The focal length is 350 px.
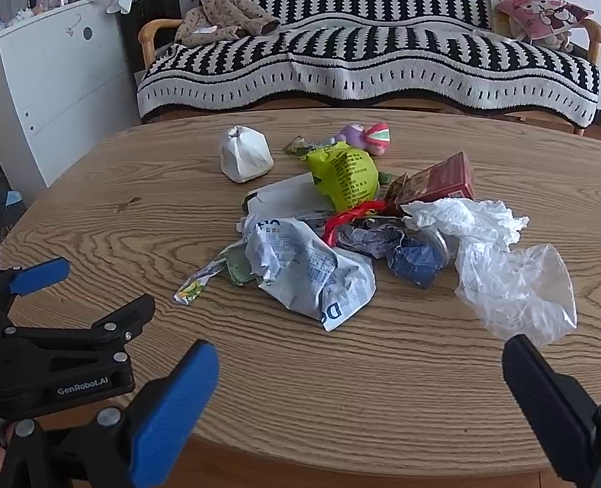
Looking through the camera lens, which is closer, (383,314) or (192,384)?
(192,384)

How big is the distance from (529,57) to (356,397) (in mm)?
1123

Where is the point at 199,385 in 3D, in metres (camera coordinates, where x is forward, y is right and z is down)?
(0.097, -0.032, 0.042)

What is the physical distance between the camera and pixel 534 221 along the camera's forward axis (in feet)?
1.044

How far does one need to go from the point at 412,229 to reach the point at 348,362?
0.385 ft

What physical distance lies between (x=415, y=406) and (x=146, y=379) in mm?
209

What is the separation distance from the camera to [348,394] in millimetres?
224

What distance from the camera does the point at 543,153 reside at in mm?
420

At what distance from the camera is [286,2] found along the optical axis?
1.284 m

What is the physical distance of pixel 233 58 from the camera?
1034mm

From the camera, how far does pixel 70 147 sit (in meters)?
1.310

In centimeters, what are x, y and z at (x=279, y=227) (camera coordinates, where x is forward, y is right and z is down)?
(27.1, -1.6, -1.3)

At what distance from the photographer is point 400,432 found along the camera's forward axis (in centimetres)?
19.7

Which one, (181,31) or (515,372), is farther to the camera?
(181,31)

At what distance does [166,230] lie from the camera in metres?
0.392

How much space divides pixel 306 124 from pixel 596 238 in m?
0.457

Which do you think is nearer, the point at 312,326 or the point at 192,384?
the point at 192,384

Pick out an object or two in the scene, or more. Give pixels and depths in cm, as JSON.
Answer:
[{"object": "yellow-green snack bag", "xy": [345, 172], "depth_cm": 30.2}, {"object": "red carton", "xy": [441, 178], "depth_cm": 30.3}, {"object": "crumpled white-and-blue bag", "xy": [311, 271], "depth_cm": 25.8}, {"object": "small plush toy", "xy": [365, 135], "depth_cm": 41.7}, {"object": "thin wrapper strip", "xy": [197, 283], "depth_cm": 31.3}]
